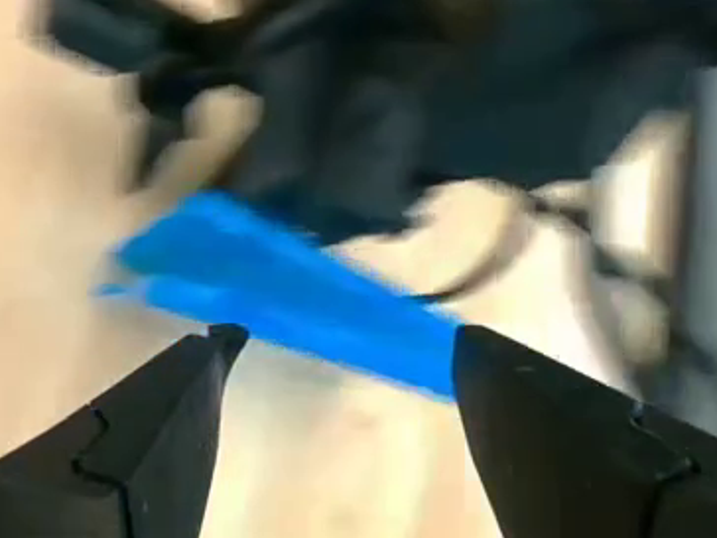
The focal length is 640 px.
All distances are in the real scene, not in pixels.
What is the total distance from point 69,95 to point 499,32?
22.2cm

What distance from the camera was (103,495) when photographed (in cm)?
5.3

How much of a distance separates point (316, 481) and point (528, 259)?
185mm

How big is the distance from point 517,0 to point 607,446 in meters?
0.091

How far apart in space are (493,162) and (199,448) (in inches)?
4.22

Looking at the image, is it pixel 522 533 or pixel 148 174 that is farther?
pixel 148 174

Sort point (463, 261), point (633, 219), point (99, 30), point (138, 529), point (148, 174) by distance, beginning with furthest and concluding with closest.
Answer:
point (633, 219), point (463, 261), point (148, 174), point (99, 30), point (138, 529)

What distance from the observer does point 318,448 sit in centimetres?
32.3

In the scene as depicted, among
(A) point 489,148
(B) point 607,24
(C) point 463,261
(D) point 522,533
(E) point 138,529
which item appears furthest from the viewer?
(C) point 463,261

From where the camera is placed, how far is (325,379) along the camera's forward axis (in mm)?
329

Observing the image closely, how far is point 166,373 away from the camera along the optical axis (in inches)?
3.23

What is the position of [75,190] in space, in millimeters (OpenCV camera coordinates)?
(-130, -36, 277)

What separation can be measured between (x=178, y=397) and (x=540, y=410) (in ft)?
0.145

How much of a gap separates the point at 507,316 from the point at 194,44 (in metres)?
0.246

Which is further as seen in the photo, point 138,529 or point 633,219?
point 633,219

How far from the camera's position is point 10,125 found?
26.6 cm

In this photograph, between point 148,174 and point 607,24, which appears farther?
point 148,174

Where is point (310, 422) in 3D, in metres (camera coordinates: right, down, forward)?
(-0.025, 0.077, 0.322)

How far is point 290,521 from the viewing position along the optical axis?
1.025 feet

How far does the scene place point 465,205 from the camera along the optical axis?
38.3cm

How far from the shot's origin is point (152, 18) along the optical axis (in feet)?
0.696

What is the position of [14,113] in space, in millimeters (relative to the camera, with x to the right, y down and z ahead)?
(-155, -70, 267)

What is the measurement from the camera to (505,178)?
168 millimetres
